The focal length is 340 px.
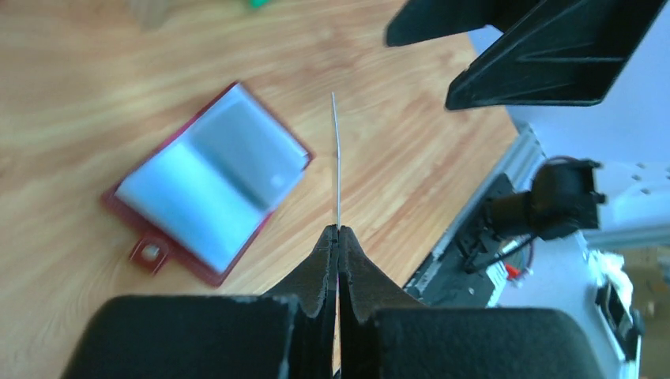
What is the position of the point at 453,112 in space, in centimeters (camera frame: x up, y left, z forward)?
(12.9, -18.0, 54.4)

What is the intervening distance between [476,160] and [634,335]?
1.923ft

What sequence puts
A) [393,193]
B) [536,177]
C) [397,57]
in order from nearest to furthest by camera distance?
[393,193] → [536,177] → [397,57]

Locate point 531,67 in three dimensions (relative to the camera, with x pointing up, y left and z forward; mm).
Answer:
(60, -90, 160)

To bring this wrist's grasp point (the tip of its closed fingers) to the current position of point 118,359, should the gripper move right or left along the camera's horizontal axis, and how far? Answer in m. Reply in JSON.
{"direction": "left", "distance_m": 0.018}

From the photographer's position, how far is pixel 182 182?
0.257m

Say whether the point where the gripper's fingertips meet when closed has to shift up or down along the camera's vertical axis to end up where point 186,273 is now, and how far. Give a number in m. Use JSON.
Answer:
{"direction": "down", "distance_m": 0.043}

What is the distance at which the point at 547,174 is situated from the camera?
43.6 cm

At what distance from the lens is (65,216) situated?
0.219 m

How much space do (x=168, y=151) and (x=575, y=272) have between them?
2.465ft

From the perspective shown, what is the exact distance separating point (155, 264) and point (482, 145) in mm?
513

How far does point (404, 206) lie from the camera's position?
1.377 feet

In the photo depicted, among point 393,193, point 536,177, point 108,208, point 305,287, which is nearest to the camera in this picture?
point 305,287

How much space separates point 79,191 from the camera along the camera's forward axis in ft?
0.743

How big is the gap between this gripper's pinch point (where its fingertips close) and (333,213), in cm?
20.2

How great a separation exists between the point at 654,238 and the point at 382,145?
0.611 m

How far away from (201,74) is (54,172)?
0.137 metres

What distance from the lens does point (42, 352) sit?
0.198 metres

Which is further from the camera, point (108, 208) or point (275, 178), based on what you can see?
point (275, 178)

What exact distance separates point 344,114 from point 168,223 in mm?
228

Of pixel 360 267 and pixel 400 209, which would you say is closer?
pixel 360 267

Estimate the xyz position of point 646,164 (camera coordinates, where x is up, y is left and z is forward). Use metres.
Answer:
(0.032, -0.347, 0.383)

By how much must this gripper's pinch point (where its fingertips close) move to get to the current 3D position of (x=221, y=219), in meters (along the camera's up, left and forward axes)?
(-0.003, 0.093, 0.119)

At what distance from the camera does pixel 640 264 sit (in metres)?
2.089

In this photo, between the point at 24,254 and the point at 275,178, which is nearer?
the point at 24,254

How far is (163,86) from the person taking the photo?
0.277m

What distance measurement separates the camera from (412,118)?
18.69 inches
